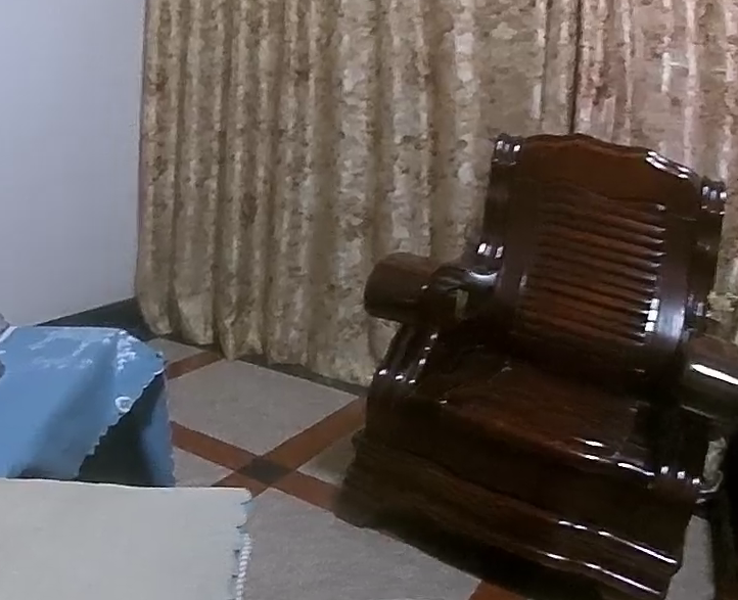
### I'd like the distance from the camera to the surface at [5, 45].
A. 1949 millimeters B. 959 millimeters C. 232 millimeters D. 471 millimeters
A

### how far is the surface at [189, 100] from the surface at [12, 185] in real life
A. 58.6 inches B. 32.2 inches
B

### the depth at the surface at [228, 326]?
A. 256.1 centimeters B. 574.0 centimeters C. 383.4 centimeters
A

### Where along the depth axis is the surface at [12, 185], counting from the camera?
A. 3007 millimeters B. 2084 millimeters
B

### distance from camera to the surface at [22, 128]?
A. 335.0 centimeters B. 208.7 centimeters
B

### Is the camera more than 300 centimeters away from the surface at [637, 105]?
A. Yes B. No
B

